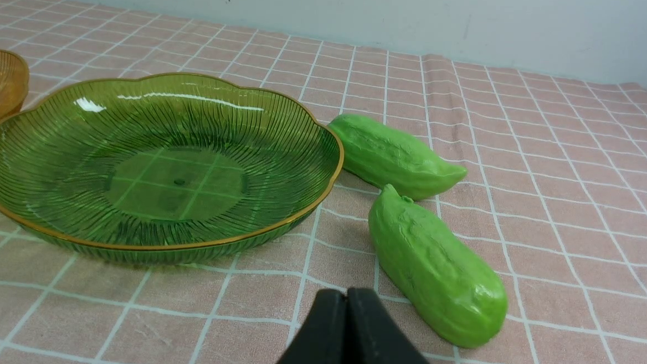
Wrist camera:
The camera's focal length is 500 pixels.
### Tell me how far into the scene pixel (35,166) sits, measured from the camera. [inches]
about 14.7 inches

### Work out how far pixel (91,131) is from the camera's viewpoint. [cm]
about 42.4 centimetres

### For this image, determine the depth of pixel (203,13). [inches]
about 29.6 inches

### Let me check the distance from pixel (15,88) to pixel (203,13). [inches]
about 14.4 inches

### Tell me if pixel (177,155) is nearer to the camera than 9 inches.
no

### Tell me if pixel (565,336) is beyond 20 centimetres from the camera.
yes

